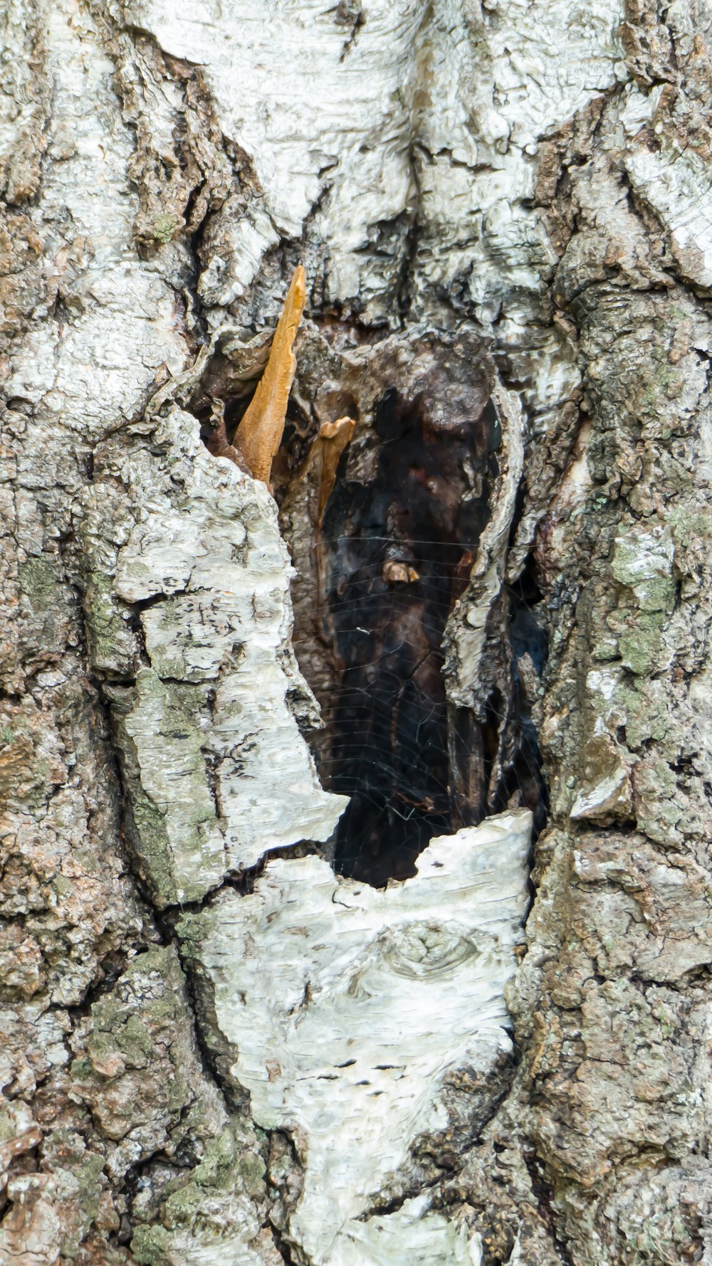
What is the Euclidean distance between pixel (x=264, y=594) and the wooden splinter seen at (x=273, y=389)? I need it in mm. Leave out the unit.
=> 47
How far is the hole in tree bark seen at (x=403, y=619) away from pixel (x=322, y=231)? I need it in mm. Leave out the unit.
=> 95
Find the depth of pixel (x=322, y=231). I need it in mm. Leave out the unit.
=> 236
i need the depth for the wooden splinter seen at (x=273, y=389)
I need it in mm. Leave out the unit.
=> 220
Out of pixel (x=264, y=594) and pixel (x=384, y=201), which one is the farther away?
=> pixel (x=384, y=201)
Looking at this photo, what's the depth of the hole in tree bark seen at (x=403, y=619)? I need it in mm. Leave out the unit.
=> 245
